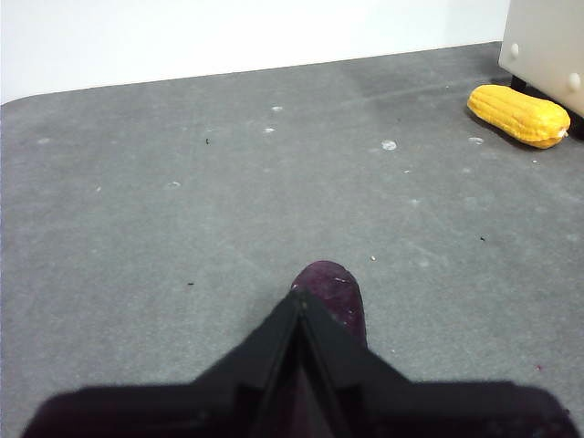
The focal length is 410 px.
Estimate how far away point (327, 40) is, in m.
0.71
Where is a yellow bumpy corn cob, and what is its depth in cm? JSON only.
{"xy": [538, 122], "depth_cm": 39.5}
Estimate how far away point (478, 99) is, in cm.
47.1
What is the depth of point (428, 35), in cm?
73.4
